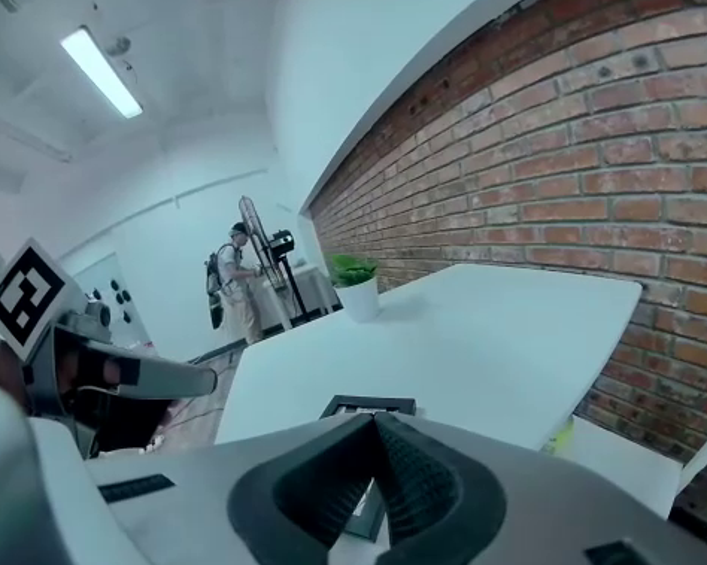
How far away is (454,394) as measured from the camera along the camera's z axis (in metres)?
0.235

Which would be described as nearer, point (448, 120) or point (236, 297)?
point (448, 120)

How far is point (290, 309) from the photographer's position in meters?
2.678

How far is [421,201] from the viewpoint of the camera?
36.17 inches

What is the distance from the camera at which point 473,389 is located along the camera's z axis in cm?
22.9

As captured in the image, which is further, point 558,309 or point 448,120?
point 448,120

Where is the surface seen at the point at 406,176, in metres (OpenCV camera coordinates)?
(0.227, -0.473, 0.950)

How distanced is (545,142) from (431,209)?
498mm

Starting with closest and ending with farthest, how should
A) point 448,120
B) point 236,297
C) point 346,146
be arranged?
point 448,120, point 346,146, point 236,297

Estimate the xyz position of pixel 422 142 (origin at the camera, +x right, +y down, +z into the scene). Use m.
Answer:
(0.255, -0.545, 0.785)

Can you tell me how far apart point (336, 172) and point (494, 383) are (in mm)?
1764

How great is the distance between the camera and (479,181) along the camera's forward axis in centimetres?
62.3

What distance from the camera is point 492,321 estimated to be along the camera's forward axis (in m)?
0.357

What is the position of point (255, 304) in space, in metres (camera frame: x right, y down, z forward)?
(-1.168, 0.251, 2.604)

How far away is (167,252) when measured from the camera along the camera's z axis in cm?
255.4

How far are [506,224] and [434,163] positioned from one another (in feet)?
1.190

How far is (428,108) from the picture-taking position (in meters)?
0.691

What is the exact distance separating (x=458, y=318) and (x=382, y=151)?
96.2 cm

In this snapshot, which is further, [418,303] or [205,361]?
[205,361]

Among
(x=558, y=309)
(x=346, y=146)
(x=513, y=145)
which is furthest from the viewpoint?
(x=346, y=146)

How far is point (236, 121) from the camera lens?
8.642ft

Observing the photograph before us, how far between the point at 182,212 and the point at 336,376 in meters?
3.298

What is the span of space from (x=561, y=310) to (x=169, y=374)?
1.739 ft
